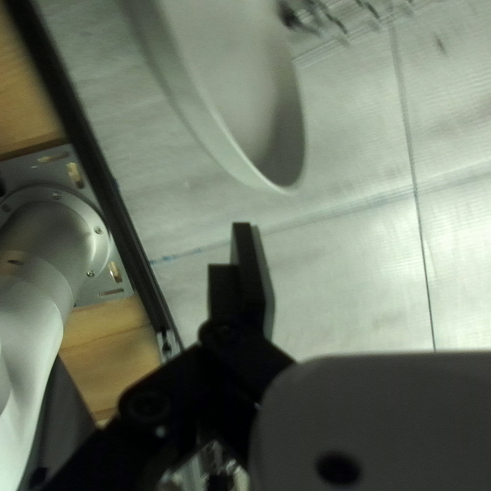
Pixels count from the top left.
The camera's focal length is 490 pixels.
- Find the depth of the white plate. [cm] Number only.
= 37
